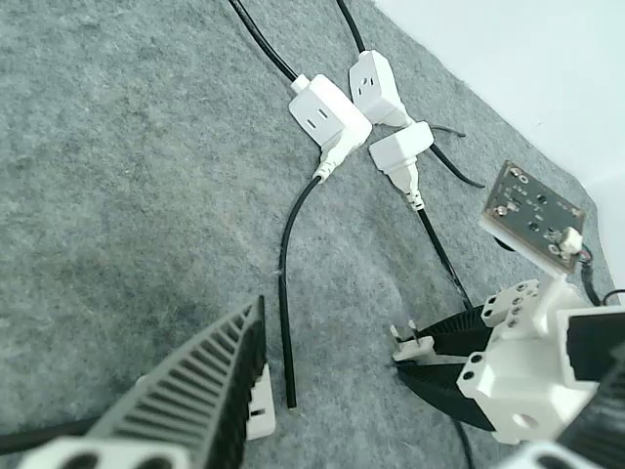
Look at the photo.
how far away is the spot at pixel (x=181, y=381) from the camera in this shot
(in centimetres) 9.1 centimetres
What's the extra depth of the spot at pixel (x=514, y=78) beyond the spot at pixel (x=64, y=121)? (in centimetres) 33.8 centimetres
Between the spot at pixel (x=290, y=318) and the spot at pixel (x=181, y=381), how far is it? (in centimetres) 13.2 centimetres
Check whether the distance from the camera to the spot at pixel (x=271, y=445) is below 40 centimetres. yes
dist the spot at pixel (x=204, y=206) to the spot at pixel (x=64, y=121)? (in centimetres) 6.7 centimetres
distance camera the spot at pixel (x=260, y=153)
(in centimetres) 25.1 centimetres
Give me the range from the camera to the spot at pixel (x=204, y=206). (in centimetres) 21.1 centimetres
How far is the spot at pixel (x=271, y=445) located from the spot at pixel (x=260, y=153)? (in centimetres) 15.0 centimetres
